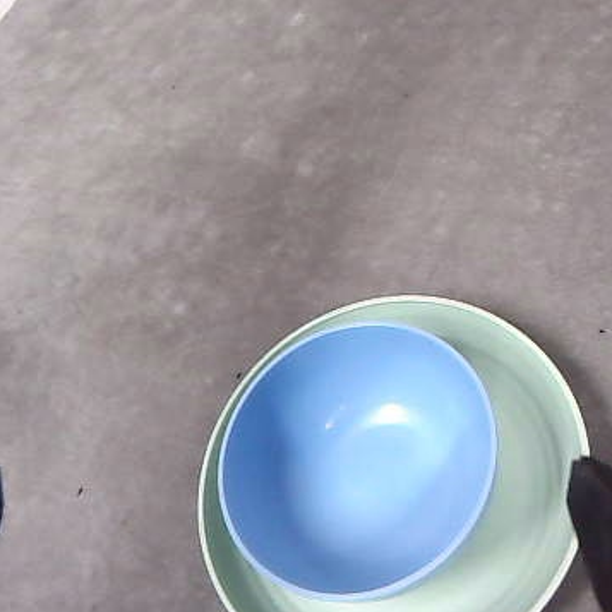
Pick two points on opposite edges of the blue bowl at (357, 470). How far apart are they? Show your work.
Physical size ~ 13.4 cm
Opposite edges: (357, 324), (357, 599)
Size in pixels = 599 - 324 = 275 px
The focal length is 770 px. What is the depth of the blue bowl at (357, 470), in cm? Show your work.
Distance from the camera = focal length * physical size / size in pixels = 770 * 13.4 / 275 = 37.5 cm
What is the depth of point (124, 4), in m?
0.839
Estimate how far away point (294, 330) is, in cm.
49.1
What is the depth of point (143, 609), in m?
0.425
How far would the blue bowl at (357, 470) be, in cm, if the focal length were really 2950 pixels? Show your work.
Distance from the camera = focal length * physical size / size in pixels = 2950 * 13.4 / 275 = 143.7 cm
